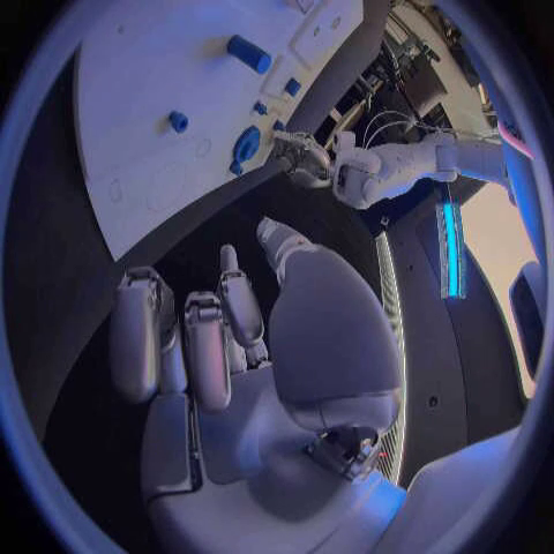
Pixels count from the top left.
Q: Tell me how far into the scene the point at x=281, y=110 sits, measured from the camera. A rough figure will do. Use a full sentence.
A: From where the picture was taken, the point at x=281, y=110 is about 24 cm away.
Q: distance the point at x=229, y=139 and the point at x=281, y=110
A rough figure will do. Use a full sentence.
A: The straight-line distance between the point at x=229, y=139 and the point at x=281, y=110 is 13 cm.
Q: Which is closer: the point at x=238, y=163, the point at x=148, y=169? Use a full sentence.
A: Looking at the point at x=238, y=163 and the point at x=148, y=169, the camera sits closer to the point at x=148, y=169.
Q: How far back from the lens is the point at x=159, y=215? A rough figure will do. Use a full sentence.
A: The point at x=159, y=215 is at a depth of 18 cm.
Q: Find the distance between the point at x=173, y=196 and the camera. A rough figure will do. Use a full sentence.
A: The estimated depth of the point at x=173, y=196 from the camera is 18 cm.
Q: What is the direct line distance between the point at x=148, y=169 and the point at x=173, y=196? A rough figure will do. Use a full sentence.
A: Going straight from the point at x=148, y=169 to the point at x=173, y=196 covers 7 cm.
